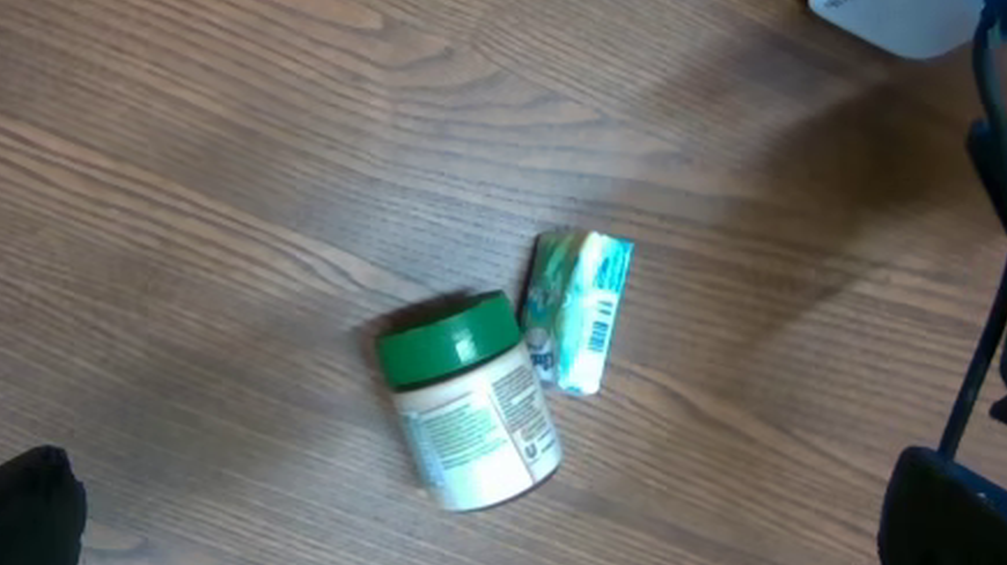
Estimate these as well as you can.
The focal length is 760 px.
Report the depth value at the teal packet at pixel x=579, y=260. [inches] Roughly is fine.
about 14 inches
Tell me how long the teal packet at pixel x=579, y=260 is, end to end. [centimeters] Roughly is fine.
about 7 centimeters
